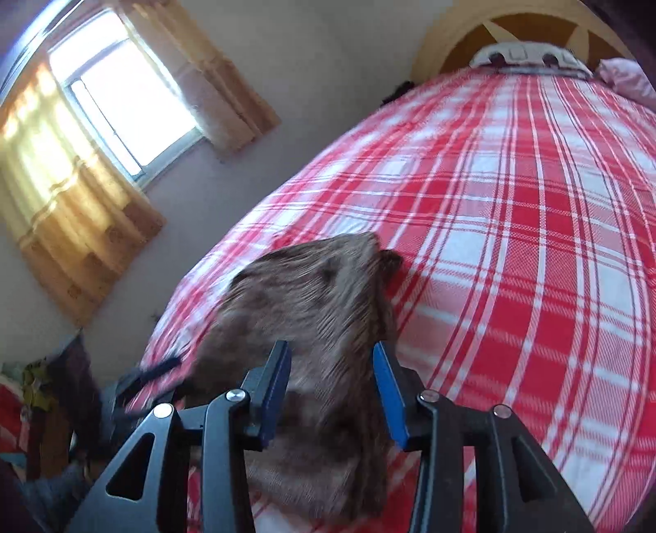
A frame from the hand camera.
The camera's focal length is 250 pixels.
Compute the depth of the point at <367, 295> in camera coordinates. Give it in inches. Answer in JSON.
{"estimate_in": 7.4}
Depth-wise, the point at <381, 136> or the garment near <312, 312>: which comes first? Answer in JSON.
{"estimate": "garment near <312, 312>"}
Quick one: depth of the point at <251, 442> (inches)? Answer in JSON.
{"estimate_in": 2.5}
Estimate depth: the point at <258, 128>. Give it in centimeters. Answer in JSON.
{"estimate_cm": 114.3}
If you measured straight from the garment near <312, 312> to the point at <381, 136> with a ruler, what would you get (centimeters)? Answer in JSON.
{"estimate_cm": 55.3}
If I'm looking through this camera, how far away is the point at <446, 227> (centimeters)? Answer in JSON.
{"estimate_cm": 25.0}
